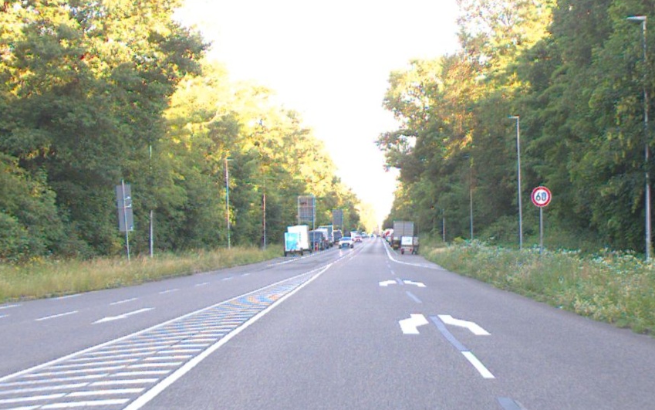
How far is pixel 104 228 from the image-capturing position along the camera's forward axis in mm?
65030

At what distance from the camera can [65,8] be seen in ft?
199

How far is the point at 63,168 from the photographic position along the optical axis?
61.4m

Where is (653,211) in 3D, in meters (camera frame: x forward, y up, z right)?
(45.19, -0.25, 11.98)

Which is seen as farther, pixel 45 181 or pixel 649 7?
pixel 45 181

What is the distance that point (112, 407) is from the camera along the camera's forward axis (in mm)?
11659

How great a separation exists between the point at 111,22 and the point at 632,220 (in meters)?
26.5

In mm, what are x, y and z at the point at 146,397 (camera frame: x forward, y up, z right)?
(12499, -1822, -1793)

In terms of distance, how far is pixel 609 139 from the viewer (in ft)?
135

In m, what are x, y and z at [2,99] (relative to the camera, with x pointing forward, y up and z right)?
(60.67, 4.80, -15.56)

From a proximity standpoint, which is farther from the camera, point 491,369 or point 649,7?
point 649,7

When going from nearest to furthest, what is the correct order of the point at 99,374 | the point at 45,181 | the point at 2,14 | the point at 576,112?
the point at 99,374, the point at 576,112, the point at 45,181, the point at 2,14

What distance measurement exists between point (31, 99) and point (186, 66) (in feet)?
26.0

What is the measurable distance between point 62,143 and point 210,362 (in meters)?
46.0

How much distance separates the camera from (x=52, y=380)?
14.5m

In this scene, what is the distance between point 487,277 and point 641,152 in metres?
6.86

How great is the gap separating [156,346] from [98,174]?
47.6 metres

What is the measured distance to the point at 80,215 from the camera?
6485 cm

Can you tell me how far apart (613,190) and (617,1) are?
6.82 metres

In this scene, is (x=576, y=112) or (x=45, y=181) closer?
(x=576, y=112)

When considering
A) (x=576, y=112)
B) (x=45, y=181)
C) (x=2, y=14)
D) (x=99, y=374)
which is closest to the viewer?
(x=99, y=374)

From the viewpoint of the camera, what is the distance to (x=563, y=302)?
27256mm

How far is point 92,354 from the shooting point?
701 inches
